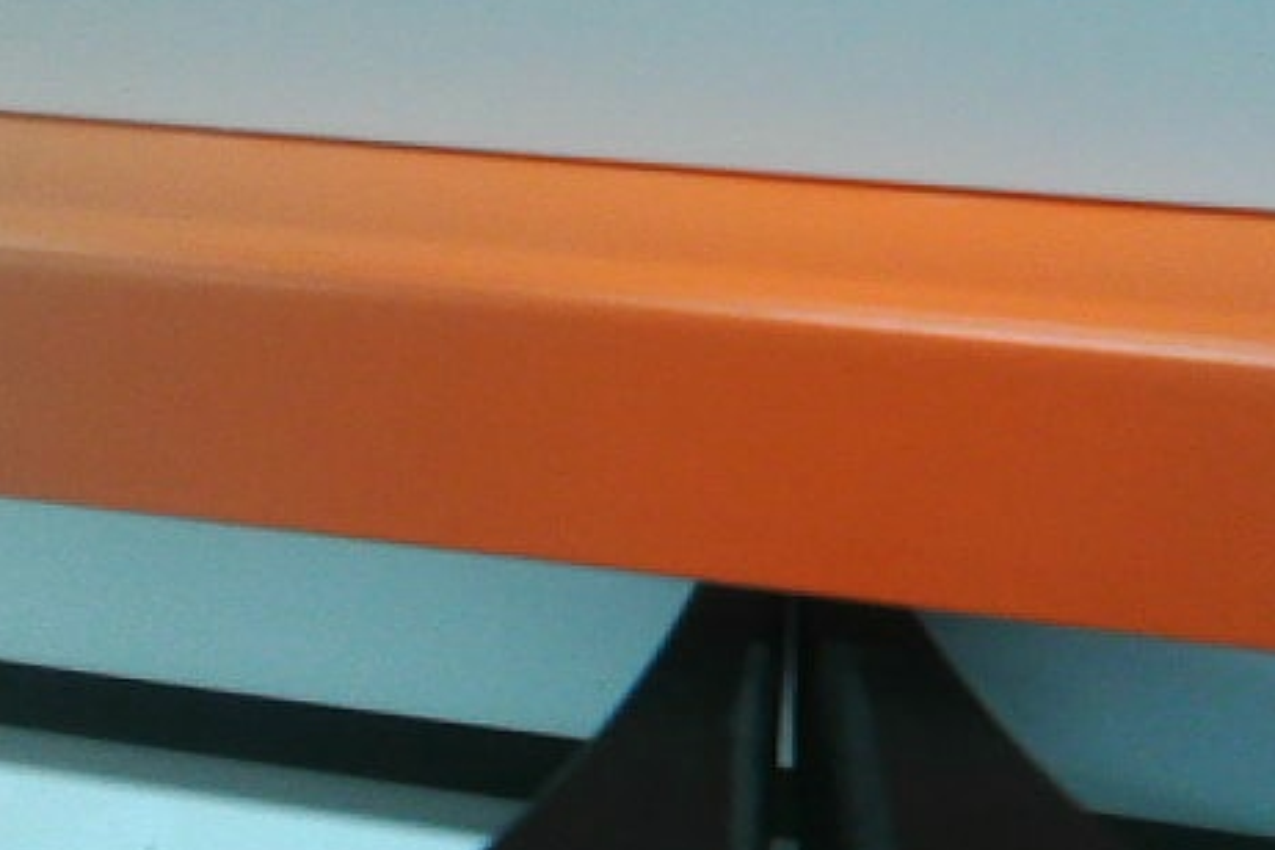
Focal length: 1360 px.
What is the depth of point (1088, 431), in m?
0.081
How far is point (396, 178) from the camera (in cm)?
10.5
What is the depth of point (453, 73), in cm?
10.4
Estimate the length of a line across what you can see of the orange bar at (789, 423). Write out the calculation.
Real size ≈ 3.0 cm
Endpoints: (772, 586), (815, 183)
Size in the image = √((815 − 772)² + (586 − 183)²) = 405 px
